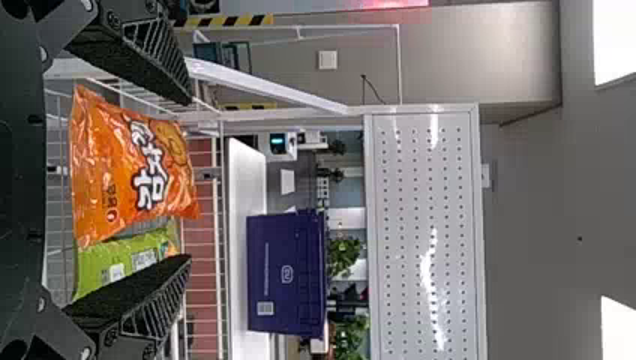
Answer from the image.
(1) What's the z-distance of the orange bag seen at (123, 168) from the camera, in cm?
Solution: Maybe 35.9 cm.
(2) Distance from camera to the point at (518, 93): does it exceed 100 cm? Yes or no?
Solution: yes
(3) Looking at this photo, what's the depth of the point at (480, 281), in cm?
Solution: I'd estimate 54.7 cm.
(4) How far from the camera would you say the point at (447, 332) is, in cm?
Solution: Approximately 54.2 cm.
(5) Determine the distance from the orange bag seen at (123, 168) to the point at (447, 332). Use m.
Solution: 0.543 m
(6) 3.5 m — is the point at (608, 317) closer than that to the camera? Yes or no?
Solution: yes
